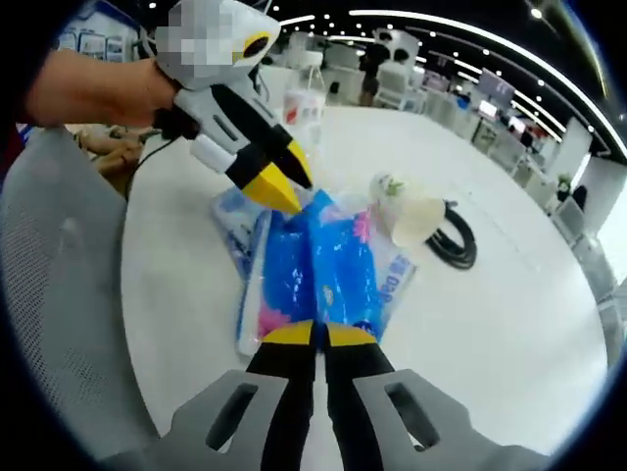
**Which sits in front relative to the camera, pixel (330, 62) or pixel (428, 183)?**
pixel (428, 183)

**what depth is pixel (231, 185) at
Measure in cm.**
26.2 centimeters

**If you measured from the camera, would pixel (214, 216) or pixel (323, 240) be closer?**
pixel (323, 240)

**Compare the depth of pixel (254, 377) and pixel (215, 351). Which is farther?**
pixel (215, 351)

